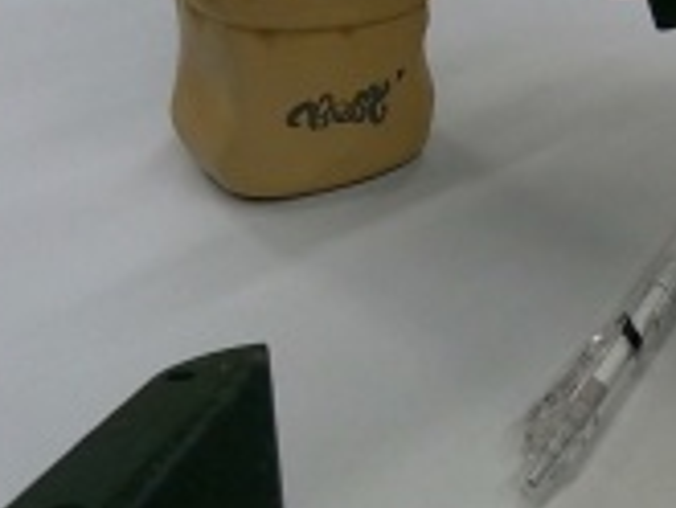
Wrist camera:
distance from camera to the spot at column 14, row 313 in cm?
about 26.5 centimeters
distance camera the spot at column 542, row 505
Measure in cm.
about 20.6 centimeters
Tell me the distance from the viewpoint to the spot at column 67, row 329. Measure in cm.
about 25.9 centimeters
Work out which of the spot at column 460, row 63 and the spot at column 190, row 256 is closer to the camera.
the spot at column 190, row 256
Work out how far the spot at column 268, row 247 is from the camera's viewpoint. Measure in cm.
about 28.2 centimeters
